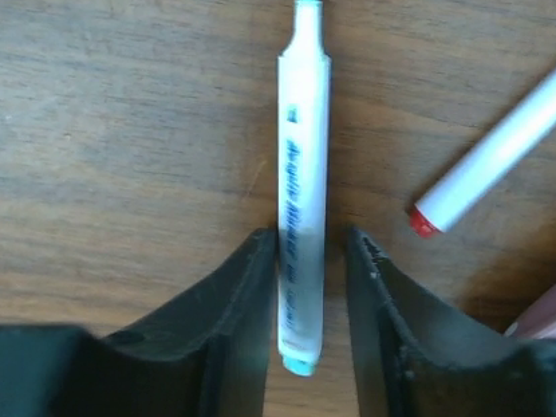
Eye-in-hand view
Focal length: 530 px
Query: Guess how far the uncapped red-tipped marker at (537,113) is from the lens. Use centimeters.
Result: It's roughly 13.1 cm from the lens.
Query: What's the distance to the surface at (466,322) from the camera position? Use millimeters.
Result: 81 mm.
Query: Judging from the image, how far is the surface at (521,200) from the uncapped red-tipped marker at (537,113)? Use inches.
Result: I get 1.0 in.
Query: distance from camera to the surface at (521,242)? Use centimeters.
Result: The depth is 14.8 cm.
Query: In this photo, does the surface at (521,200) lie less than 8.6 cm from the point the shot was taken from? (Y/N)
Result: N
